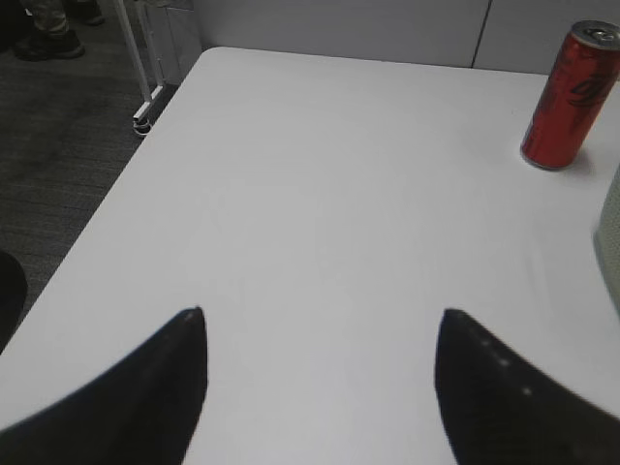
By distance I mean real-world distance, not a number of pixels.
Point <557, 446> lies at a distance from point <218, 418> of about 12 inches.
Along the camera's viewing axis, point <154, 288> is 16 inches out.
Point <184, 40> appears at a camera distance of 54 inches.
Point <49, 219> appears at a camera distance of 52 inches.
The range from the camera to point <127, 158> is 56 inches.
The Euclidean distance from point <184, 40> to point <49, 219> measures 25 inches.
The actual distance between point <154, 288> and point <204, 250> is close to 2 inches.
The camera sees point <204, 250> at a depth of 18 inches.
